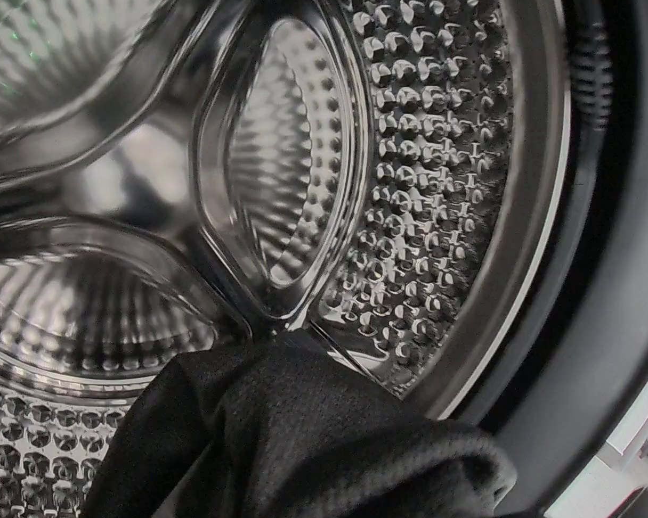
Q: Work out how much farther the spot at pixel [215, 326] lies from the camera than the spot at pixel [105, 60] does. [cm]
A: 16.1 cm more distance.
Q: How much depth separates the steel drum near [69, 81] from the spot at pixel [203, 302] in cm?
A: The spot at pixel [203, 302] is farther by 14.4 cm.
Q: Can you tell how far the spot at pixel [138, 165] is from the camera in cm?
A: 17.3 cm, roughly.
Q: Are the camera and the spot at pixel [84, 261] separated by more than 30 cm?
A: no
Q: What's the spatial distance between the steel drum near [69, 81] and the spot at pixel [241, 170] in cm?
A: approx 16.0 cm
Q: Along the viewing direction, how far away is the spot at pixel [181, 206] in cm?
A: 20.9 cm, roughly.
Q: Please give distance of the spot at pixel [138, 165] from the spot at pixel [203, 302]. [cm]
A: It's about 15.2 cm.
